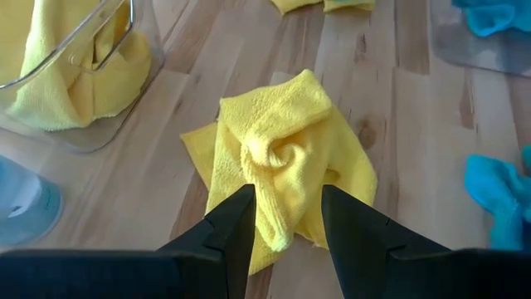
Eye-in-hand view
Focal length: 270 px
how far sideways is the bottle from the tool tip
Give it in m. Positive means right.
-0.183
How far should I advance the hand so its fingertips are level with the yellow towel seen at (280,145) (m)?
0.094
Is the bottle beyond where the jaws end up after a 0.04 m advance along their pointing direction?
yep
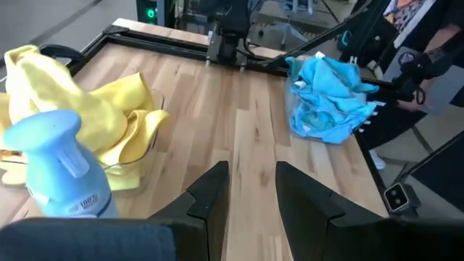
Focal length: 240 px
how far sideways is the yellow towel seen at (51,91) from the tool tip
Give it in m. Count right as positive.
-0.274
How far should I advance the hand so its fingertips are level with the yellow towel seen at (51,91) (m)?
0.238
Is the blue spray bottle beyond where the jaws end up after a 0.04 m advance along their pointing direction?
yep
